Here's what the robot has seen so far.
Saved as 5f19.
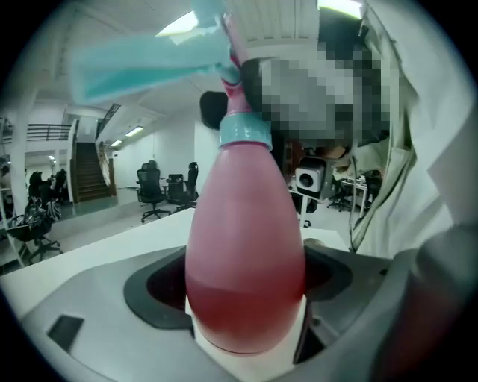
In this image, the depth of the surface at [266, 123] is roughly 6.8 centimeters.
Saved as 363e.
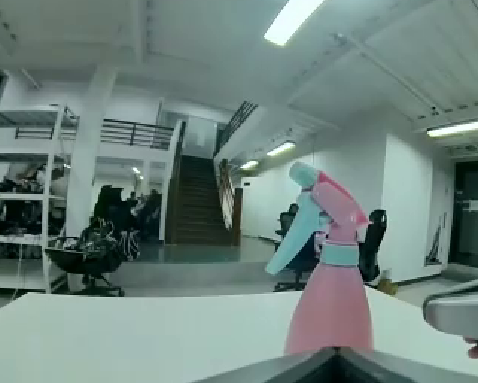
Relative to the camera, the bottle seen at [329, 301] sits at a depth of 13.4 centimeters.
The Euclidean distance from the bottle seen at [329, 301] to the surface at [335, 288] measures 1.1 centimeters.
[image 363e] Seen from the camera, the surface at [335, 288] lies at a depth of 13.7 centimeters.
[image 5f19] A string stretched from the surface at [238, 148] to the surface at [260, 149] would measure 1.3 centimeters.
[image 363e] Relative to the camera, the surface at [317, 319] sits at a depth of 13.3 centimeters.
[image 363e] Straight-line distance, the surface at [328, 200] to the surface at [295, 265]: 229.3 centimeters.
